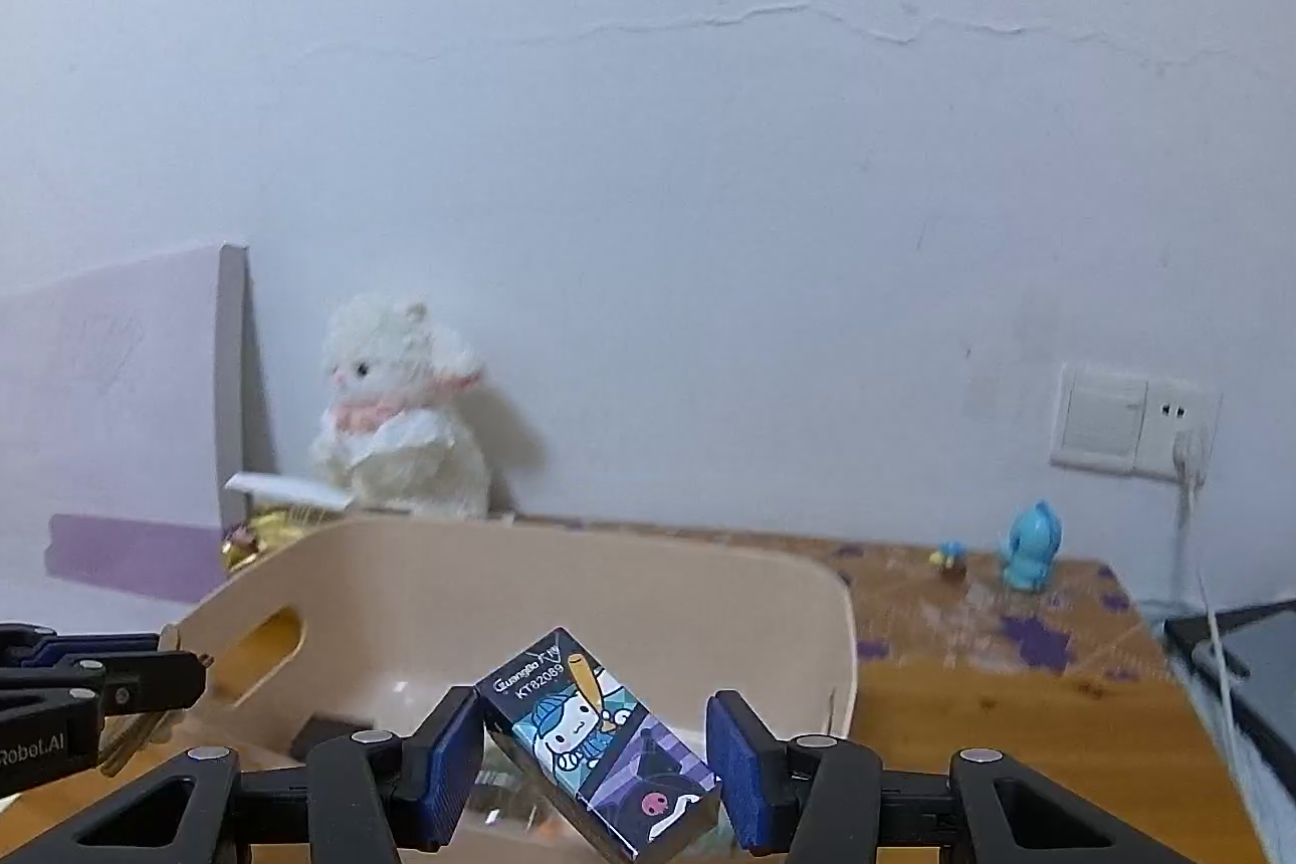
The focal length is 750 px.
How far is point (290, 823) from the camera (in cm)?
8.7
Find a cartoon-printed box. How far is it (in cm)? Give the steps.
Location: (638, 794)
Edges: (551, 798), (645, 707)
Size in the image = √((645 − 551)² + (798 − 707)²) = 131 px
True size ≈ 2.3 cm
Depth = focal length × true size ÷ size in the image = 750 × 2.3 ÷ 131 = 13.2 cm
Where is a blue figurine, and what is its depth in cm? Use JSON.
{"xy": [1034, 534], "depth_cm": 53.2}
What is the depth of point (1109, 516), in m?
0.579
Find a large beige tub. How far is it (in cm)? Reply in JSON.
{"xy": [409, 608], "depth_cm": 44.1}
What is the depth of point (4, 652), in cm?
18.7
